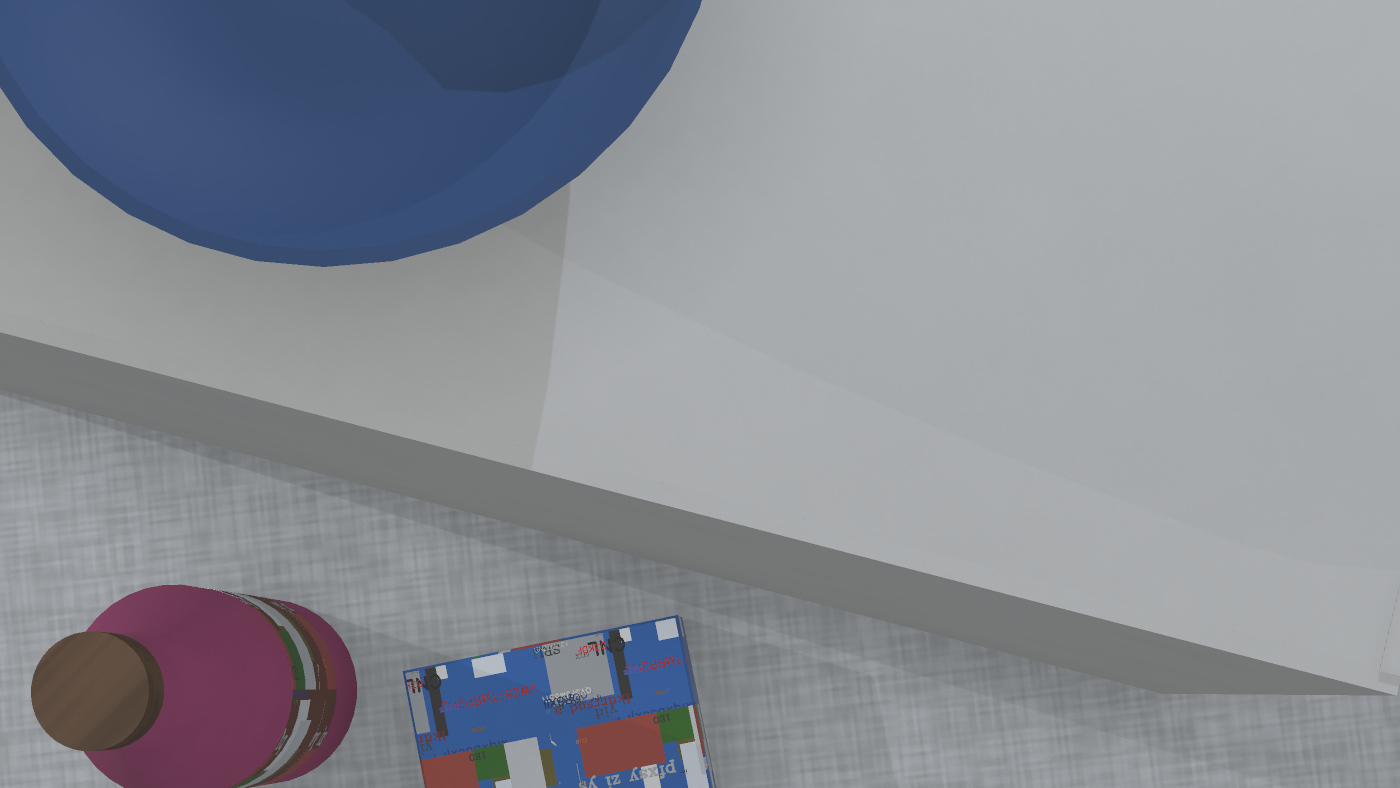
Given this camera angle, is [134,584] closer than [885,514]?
No

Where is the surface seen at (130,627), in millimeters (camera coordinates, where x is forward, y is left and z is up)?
(828, 154, -63)

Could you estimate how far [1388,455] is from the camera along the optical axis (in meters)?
0.562

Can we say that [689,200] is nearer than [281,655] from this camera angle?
Yes

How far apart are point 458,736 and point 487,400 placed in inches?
16.07

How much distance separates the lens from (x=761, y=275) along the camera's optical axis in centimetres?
57.2

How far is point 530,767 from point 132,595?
0.519 ft

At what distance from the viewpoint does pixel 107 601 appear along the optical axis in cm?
100.4

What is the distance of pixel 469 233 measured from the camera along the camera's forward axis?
547 mm

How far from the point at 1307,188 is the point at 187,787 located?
1.340 ft

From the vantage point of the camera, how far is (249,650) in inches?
33.49

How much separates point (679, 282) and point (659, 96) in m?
0.035

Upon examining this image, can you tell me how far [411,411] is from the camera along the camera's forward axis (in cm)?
57.2

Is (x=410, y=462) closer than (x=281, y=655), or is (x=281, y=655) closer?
(x=410, y=462)

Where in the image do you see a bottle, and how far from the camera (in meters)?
(199, 690), 0.822 meters

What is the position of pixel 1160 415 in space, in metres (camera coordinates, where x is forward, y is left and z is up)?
(0.565, -0.085, -0.004)

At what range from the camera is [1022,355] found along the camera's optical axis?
1.862 ft

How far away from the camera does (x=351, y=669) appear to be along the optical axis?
991mm
